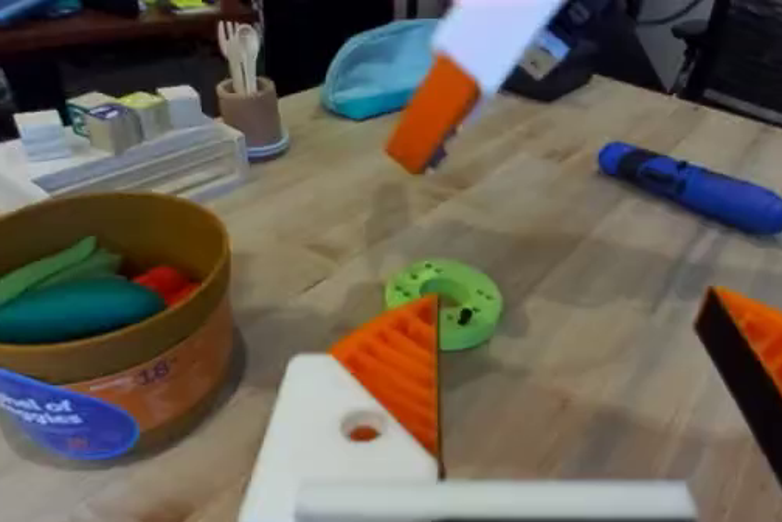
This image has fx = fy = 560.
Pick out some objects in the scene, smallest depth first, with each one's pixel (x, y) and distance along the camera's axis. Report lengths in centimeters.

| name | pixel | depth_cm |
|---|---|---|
| green ring | [463, 286] | 43.2 |
| small block | [48, 123] | 44.7 |
| small block | [112, 128] | 46.5 |
| small block | [137, 100] | 50.0 |
| small block | [179, 92] | 52.2 |
| brown cup | [256, 117] | 57.9 |
| light blue pouch | [376, 72] | 71.2 |
| black office chair | [303, 38] | 244.3 |

